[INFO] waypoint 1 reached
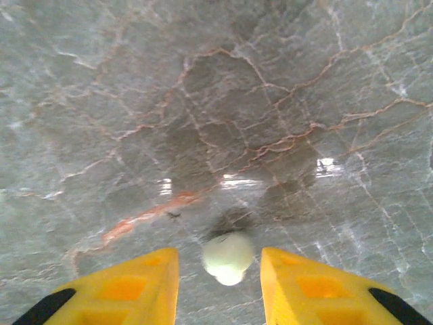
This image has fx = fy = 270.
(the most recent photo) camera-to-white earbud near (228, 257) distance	10 cm.
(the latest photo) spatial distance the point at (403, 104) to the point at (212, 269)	9 cm.
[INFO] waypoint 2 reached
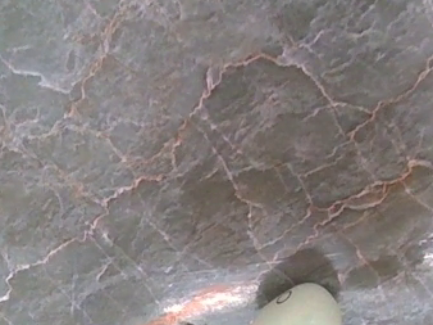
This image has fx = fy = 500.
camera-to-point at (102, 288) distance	12 cm.
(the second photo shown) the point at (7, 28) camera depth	11 cm.
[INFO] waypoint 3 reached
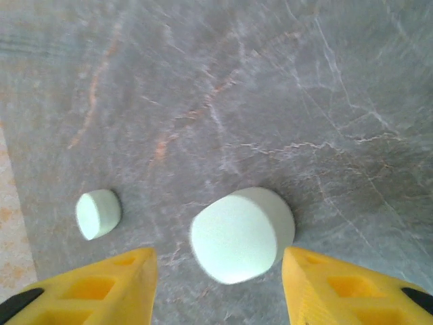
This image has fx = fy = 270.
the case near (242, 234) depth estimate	12 cm.
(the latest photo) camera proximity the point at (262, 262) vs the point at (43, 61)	The point at (262, 262).
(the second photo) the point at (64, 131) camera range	11 cm.
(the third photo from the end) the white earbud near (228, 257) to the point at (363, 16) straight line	9 cm.
